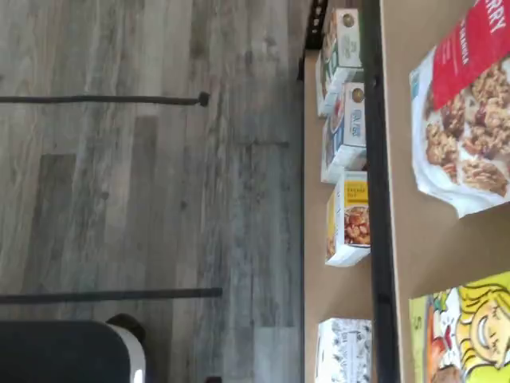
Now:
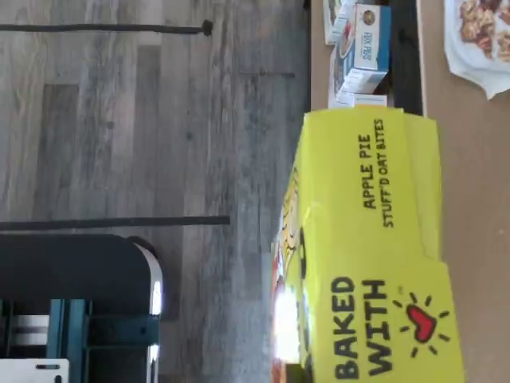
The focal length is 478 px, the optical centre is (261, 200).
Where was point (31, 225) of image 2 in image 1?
[20, 298]
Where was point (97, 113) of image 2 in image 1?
[92, 183]
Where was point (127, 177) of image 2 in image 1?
[119, 248]
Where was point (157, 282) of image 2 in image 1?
[138, 371]
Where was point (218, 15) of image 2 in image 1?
[215, 87]
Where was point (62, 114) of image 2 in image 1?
[57, 184]
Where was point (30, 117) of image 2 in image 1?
[25, 188]
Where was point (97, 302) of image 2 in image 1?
out of view
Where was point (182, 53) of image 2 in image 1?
[179, 124]
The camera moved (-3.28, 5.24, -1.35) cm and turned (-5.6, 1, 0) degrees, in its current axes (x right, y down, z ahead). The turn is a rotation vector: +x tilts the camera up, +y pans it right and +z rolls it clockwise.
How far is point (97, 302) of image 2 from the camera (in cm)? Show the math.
In image 1: out of view, so can't triangulate
Depth by eye ≈ 68.4 cm
